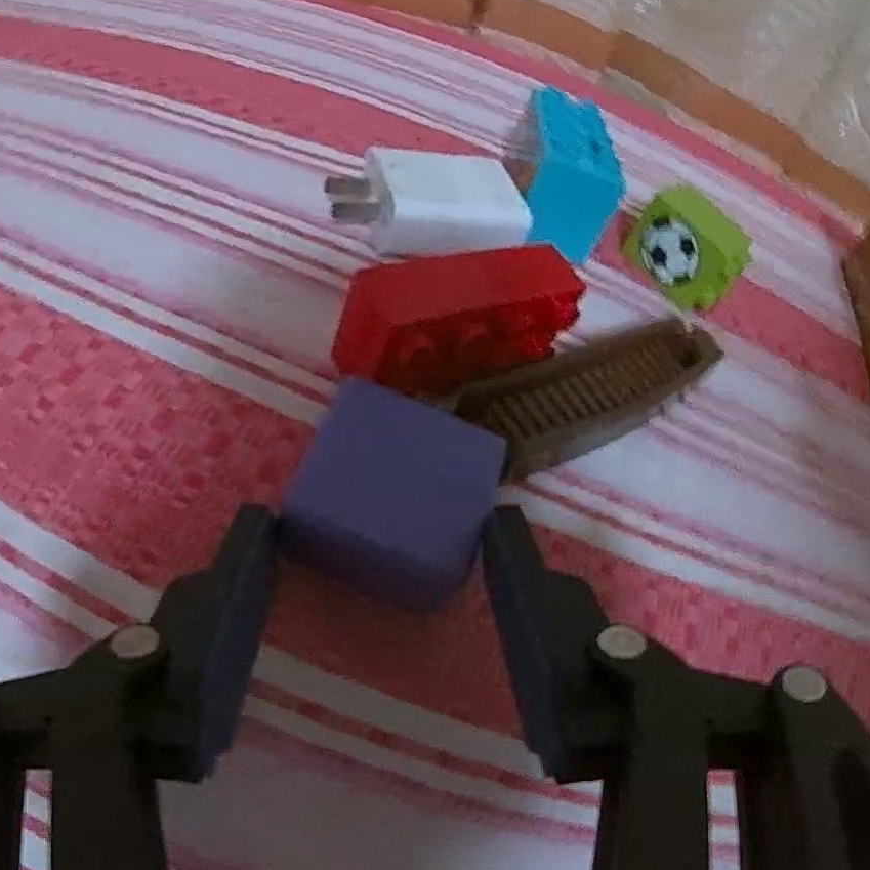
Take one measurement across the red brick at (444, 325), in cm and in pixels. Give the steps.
Real size: about 6.4 cm
Opposite edges: (334, 337), (578, 311)
Size in the image = sqrt((578 - 334)^2 + (337 - 311)^2) = 245 px
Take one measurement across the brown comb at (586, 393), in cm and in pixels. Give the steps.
Real size: about 2.7 cm
Opposite edges: (567, 347), (608, 443)
Size in the image = sqrt((608 - 567)^2 + (443 - 347)^2) = 104 px
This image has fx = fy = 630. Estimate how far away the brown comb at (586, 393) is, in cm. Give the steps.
Depth = focal length * real size / size in the image = 630 * 2.7 / 104 = 16.4 cm
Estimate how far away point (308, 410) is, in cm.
15.3
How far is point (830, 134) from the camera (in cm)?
34.8
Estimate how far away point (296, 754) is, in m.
0.100
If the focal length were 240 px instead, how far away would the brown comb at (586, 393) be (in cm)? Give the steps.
Depth = focal length * real size / size in the image = 240 * 2.7 / 104 = 6.2 cm
